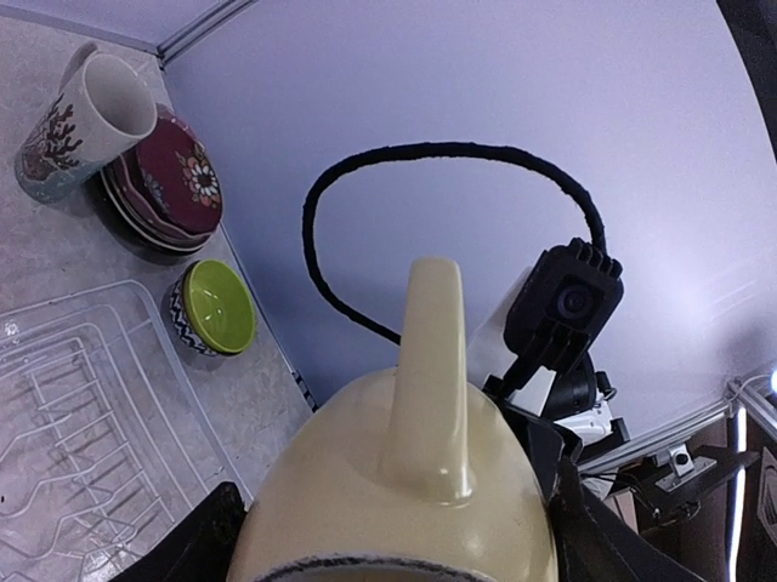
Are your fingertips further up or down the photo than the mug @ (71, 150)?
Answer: down
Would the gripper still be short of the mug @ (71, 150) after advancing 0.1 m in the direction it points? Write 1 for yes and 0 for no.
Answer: 1
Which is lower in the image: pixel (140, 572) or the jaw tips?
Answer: pixel (140, 572)
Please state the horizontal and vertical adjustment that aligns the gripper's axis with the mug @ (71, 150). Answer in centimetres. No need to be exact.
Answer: 27 cm left and 7 cm up
